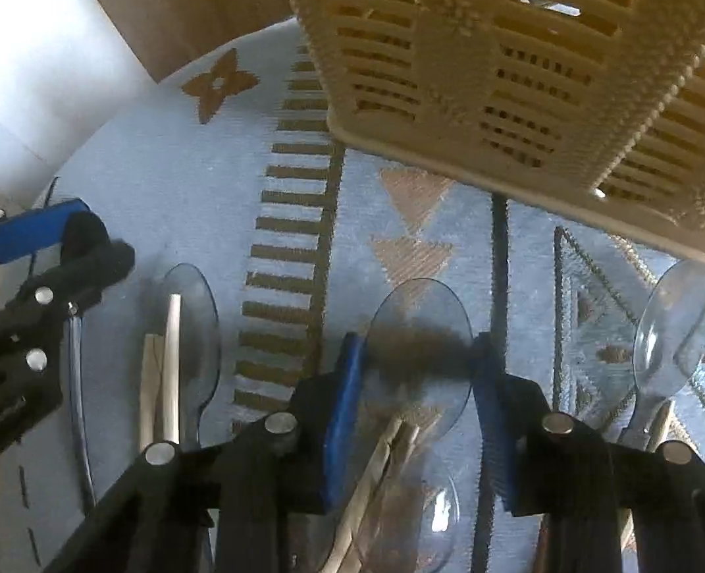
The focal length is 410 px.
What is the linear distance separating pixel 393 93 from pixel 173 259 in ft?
0.33

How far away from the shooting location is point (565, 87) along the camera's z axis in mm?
73

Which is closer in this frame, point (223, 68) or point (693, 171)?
point (693, 171)

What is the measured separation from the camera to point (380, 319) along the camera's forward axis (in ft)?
0.42

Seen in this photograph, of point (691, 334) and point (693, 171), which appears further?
point (691, 334)

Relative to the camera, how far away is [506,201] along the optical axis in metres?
0.13

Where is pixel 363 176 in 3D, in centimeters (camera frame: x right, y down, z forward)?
(0.3, -3.8, 13.8)

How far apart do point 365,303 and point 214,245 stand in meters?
0.06

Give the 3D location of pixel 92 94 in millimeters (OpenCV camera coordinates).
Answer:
(-358, -236, 412)

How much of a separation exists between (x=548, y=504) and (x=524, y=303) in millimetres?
72

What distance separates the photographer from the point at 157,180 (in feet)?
0.51

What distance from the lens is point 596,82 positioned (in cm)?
6.7

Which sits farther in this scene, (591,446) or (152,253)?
(152,253)

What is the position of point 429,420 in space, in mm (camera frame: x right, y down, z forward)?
(22, 41, 117)

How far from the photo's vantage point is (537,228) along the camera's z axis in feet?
0.41

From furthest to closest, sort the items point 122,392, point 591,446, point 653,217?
point 122,392
point 653,217
point 591,446

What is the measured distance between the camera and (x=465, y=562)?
0.11m

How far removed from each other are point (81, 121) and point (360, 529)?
0.55 meters

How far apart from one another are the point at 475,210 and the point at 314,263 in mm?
56

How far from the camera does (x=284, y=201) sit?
142mm

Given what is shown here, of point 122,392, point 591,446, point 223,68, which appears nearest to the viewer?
point 591,446

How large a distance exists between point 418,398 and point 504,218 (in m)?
0.07

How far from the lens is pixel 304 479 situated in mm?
69
